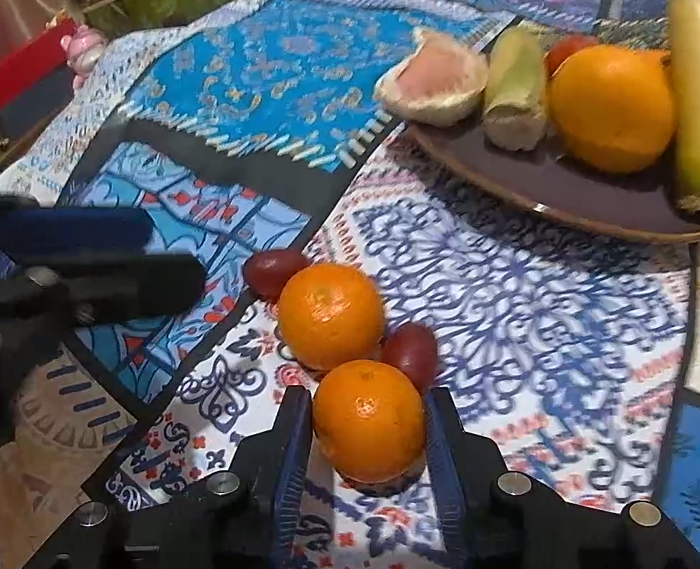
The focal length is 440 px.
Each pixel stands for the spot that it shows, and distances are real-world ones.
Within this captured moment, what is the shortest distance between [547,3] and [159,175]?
42.3 cm

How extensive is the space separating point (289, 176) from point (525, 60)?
141 mm

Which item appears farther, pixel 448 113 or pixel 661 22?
pixel 661 22

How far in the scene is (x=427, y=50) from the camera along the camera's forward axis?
21.1 centimetres

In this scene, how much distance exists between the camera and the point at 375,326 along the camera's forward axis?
140mm

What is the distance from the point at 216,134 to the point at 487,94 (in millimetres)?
167

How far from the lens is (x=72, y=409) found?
145 mm

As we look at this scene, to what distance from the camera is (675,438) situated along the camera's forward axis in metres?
0.113

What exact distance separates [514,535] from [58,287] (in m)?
0.100

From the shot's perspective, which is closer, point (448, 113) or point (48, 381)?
point (48, 381)

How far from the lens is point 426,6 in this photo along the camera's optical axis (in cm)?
37.0

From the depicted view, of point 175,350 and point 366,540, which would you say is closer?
point 366,540

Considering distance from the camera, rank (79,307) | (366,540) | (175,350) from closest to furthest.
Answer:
1. (79,307)
2. (366,540)
3. (175,350)

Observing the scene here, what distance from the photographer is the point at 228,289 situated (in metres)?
0.181

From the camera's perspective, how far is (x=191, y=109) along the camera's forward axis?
0.913 ft

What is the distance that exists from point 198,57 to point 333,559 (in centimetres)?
33.9

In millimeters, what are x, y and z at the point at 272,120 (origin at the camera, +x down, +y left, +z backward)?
(-103, 49, -261)

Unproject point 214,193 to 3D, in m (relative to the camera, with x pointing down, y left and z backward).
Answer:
(-0.049, 0.073, -0.225)

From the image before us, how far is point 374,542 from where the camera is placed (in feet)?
0.364

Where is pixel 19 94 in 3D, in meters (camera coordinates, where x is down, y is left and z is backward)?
(-0.431, 0.743, -0.709)

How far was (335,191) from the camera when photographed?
0.681ft

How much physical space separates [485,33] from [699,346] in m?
0.298

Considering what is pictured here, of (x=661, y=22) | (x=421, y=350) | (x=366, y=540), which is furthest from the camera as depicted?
(x=661, y=22)
